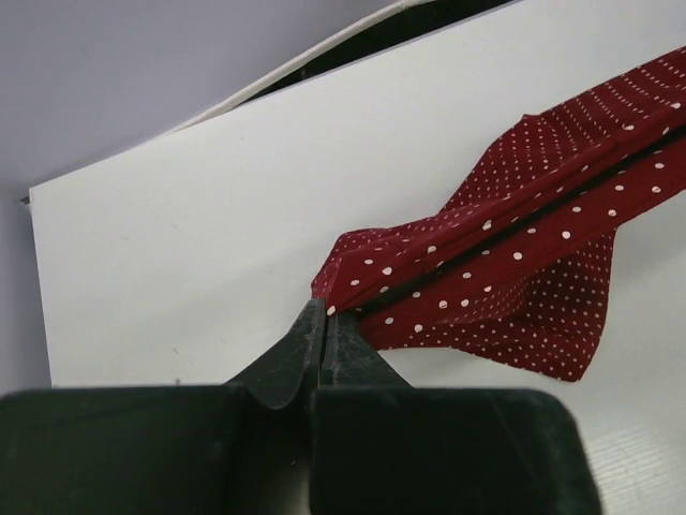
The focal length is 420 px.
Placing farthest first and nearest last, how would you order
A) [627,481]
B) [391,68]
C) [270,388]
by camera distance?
[391,68] → [627,481] → [270,388]

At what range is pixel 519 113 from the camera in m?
0.521

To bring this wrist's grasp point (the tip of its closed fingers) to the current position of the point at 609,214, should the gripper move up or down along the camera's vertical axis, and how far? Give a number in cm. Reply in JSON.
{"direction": "up", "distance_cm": 3.4}

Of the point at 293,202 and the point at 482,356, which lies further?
the point at 293,202

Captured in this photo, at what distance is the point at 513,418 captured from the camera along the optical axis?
0.104 ft

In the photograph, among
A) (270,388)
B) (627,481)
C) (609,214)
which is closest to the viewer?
(270,388)

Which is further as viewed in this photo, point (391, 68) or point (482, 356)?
point (391, 68)

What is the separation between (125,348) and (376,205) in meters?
0.335

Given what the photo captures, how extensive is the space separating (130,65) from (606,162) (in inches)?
19.88

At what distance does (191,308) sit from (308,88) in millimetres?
328

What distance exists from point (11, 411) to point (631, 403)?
496 millimetres

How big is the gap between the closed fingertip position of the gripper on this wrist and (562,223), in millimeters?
90

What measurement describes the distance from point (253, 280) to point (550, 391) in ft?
1.110

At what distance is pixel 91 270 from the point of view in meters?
0.514

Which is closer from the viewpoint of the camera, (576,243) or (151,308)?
(576,243)

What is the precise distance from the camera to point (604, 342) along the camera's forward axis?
1.391 ft

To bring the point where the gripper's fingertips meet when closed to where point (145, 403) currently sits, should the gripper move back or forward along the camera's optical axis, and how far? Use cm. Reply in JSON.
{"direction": "back", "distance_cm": 11.7}

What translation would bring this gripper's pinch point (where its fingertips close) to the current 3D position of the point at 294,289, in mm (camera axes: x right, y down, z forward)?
(-53, 13, 331)

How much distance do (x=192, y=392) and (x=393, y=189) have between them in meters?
0.489

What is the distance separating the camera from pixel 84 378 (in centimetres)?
47.2

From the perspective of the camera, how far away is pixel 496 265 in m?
0.154

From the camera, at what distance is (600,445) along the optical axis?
1.297 ft

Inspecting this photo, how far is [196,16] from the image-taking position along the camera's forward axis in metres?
0.460

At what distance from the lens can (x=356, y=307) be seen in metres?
0.139

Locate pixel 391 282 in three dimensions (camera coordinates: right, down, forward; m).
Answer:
(0.016, 0.007, 0.143)

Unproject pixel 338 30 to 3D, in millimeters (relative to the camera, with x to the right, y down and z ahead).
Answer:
(-11, -321, 573)

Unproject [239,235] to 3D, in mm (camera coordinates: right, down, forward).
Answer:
(-129, -34, 510)
